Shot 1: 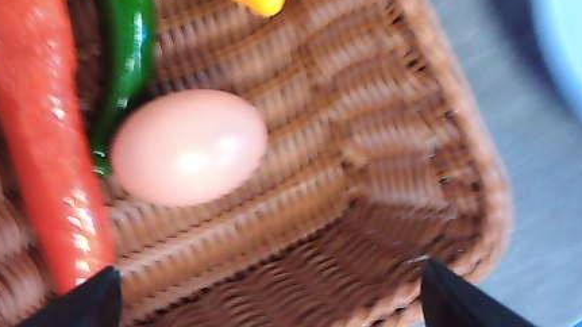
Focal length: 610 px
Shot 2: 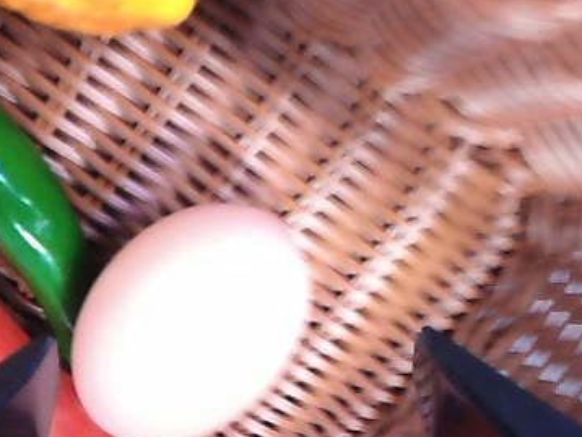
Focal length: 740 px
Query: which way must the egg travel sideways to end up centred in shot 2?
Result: right
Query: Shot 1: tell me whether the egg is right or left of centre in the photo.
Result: left
